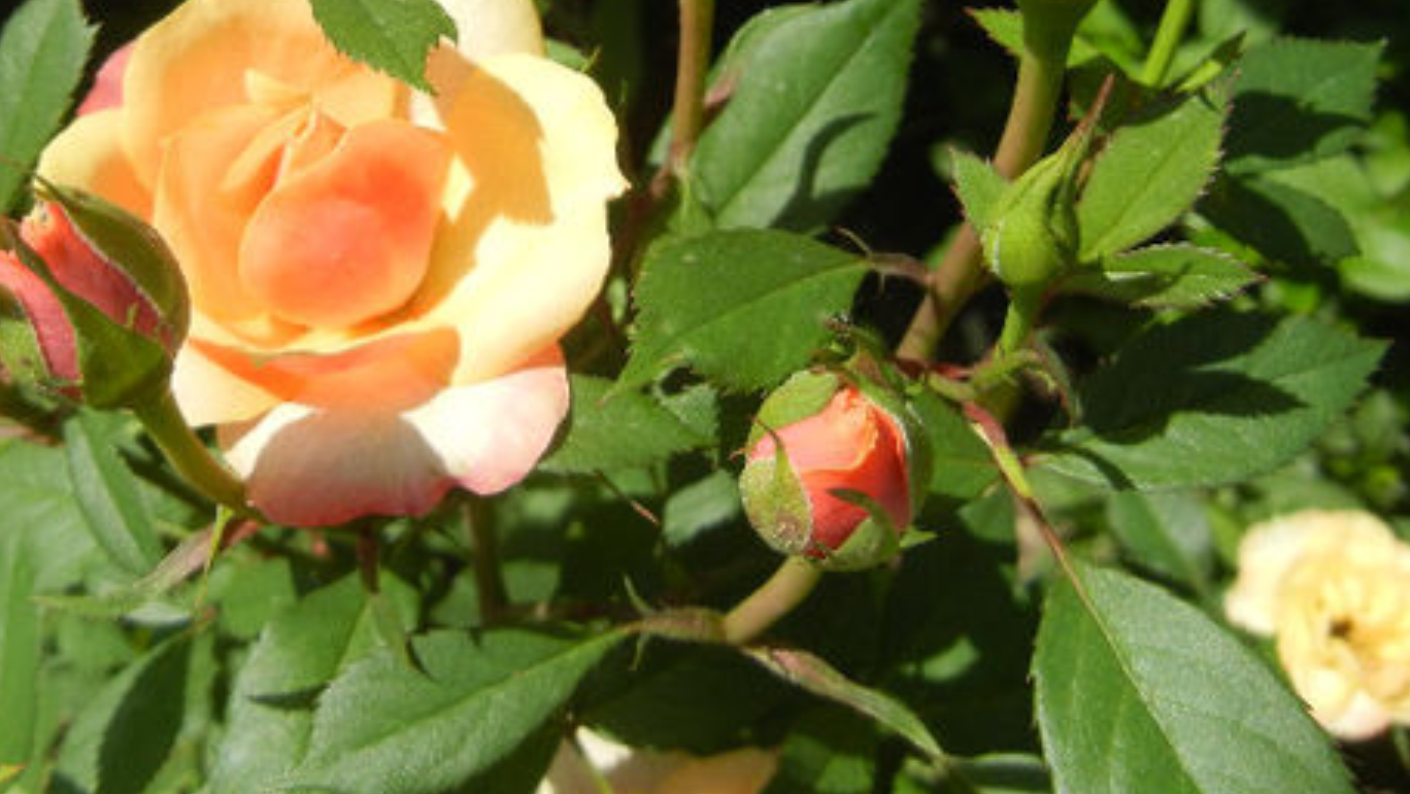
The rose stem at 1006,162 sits 21.7 cm from the camera.
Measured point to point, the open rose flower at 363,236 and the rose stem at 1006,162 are 5.7 cm apart.
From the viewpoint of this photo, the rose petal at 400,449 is 20.4 cm away.
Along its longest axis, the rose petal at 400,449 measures 2.7 cm.
